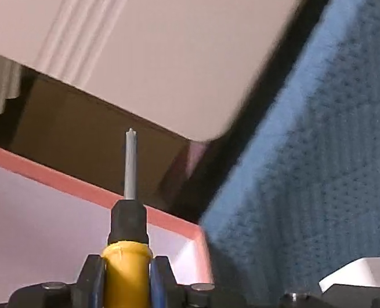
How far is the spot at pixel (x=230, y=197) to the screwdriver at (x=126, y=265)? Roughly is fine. 242mm
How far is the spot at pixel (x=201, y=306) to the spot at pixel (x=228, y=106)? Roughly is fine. 281mm
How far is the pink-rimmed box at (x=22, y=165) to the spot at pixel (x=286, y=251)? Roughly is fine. 259mm
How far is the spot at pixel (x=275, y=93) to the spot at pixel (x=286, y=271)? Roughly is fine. 188mm
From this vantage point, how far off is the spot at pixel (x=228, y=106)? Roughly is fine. 372mm
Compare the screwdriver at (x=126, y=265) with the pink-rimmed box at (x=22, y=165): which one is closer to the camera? the screwdriver
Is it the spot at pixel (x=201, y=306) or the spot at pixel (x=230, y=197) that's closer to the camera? the spot at pixel (x=201, y=306)
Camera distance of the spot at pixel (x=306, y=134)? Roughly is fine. 346mm
